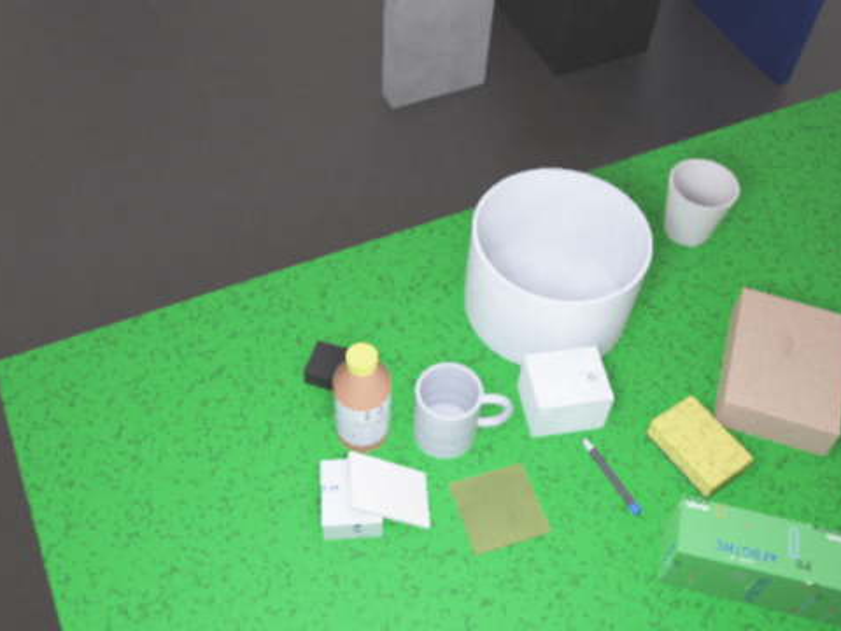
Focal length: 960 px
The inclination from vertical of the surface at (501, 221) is 1 deg.
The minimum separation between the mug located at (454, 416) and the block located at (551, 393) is 2.6 centimeters.
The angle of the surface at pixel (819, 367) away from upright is 90 deg.
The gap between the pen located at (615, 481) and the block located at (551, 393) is 1.1 centimeters.
